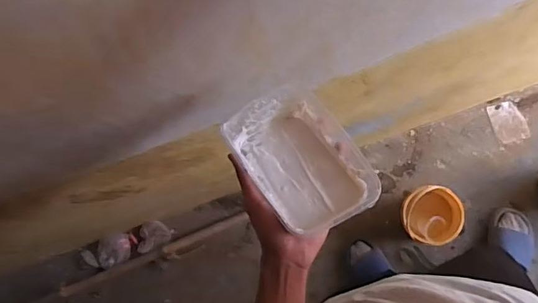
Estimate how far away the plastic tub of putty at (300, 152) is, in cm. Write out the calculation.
Endpoints: (255, 99), (344, 221)
Real size ≈ 17.6 cm
Apparent size = sqrt((344 - 255)^2 + (221 - 99)^2) = 151 px
Focal length ≈ 480 px
Depth = focal length * real size / apparent size = 480 * 17.6 / 151 = 55.9 cm
